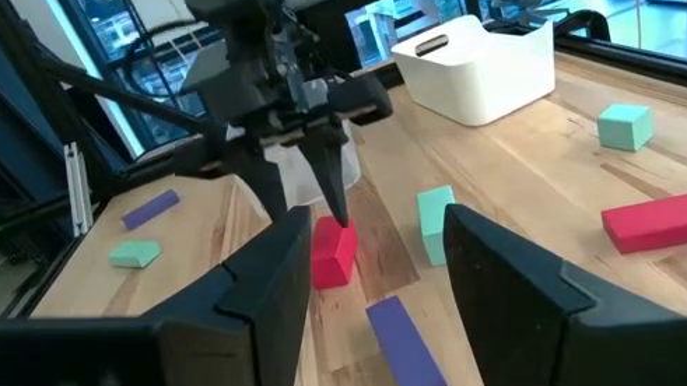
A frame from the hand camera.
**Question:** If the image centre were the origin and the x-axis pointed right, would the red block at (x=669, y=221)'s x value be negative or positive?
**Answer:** positive

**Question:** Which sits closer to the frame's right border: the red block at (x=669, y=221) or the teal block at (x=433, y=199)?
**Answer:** the red block

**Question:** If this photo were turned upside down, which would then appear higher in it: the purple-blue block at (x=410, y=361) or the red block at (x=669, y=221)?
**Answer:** the purple-blue block

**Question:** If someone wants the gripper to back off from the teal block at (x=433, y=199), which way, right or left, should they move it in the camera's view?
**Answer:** left

